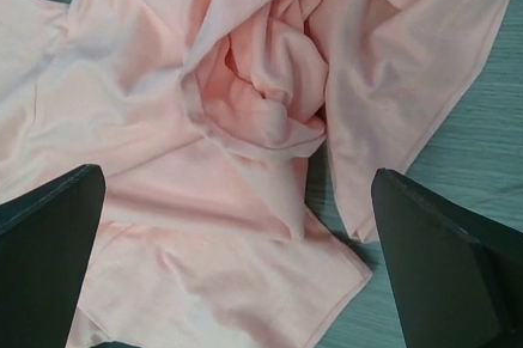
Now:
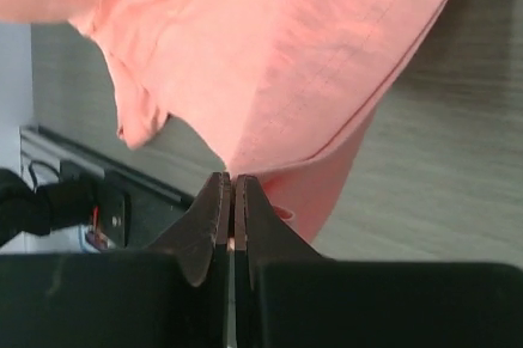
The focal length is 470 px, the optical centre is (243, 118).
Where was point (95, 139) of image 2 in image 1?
out of view
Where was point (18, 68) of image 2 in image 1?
out of view
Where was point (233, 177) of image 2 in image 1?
on the gripper
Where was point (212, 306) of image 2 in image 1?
on the gripper
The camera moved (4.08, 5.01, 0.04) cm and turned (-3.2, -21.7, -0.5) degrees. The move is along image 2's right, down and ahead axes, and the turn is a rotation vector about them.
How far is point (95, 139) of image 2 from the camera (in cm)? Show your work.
In image 1: out of view, so can't triangulate
Estimated depth ≈ 61.2 cm
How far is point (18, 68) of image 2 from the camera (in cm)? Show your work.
In image 1: out of view, so can't triangulate
Estimated depth ≈ 82.7 cm
